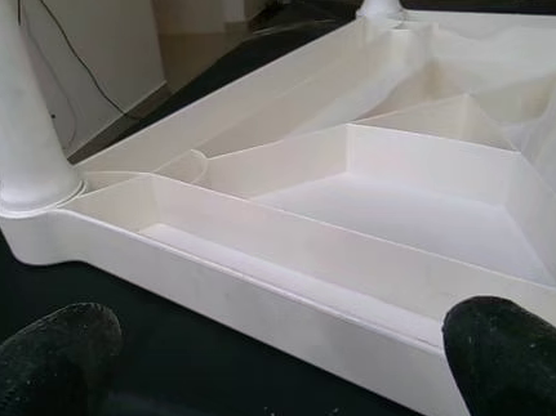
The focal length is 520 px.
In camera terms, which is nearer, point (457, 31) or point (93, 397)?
point (93, 397)

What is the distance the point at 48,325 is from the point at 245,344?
0.149m

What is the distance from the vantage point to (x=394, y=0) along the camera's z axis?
55.4 centimetres

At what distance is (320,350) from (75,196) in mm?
156

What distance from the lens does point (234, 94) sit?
1.204 feet

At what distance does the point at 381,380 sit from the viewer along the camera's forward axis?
0.641ft

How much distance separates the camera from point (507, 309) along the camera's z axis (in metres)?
0.091

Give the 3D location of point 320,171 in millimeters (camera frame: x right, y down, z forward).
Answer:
(27, -22, 341)

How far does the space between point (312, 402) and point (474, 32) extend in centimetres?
42.5

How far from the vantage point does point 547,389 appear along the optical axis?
73 mm

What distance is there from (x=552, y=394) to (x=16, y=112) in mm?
255

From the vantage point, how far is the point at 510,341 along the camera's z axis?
83mm

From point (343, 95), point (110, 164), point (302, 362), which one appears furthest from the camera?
point (343, 95)

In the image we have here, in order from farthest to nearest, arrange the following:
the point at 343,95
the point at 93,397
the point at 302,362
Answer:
the point at 343,95 → the point at 302,362 → the point at 93,397

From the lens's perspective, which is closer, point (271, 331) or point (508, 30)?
point (271, 331)

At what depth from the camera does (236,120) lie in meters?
0.360

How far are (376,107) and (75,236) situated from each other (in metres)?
0.268

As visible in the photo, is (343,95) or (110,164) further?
(343,95)

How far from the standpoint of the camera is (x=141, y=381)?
0.208 meters

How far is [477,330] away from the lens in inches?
3.56

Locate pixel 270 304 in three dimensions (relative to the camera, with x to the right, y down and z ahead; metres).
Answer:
(-0.003, 0.039, 0.207)

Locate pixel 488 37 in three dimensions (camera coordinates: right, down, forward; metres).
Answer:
(0.189, -0.154, 0.500)

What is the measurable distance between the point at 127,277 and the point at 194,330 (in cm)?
5.0
